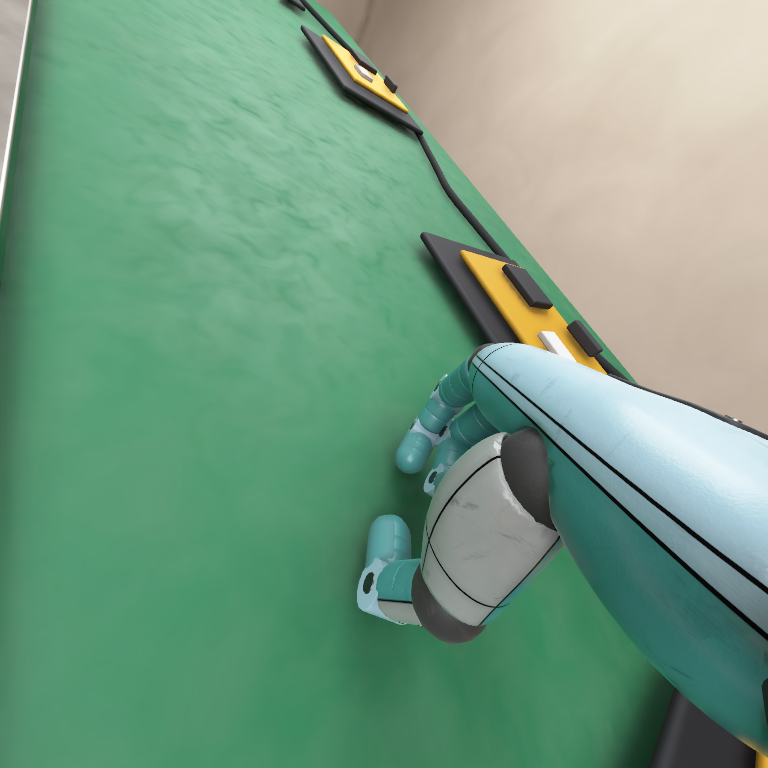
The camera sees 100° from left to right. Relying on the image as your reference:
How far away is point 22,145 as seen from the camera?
0.650 feet

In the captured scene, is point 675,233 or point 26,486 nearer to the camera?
point 26,486

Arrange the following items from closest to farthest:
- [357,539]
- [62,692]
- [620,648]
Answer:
[62,692]
[357,539]
[620,648]

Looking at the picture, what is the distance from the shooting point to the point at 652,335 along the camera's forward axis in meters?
1.151

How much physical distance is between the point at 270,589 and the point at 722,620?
14.5 cm

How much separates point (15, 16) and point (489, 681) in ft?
1.826

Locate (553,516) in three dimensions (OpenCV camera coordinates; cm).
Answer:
(3.8, 3.0, 7.2)

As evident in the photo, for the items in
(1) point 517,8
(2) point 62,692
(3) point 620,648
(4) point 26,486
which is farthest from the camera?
(1) point 517,8

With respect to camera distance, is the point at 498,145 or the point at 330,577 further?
the point at 498,145

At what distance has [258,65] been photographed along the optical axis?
49.5 centimetres

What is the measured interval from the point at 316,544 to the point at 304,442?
2.12 inches

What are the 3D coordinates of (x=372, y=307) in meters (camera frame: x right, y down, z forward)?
(-0.010, -0.070, 0.290)

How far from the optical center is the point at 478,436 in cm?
17.2

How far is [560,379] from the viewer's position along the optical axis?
3.48 inches

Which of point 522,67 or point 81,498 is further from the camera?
point 522,67

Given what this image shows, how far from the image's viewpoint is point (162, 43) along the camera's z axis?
0.372m

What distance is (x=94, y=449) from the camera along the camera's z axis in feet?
0.437

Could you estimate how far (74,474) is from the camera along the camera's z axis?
0.126m

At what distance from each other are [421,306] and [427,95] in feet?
7.440

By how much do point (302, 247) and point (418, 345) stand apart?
0.137 m

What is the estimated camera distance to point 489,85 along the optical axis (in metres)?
1.579

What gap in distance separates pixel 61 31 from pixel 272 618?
50.4 cm

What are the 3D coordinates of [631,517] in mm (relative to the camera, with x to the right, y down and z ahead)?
(43, 23, 55)
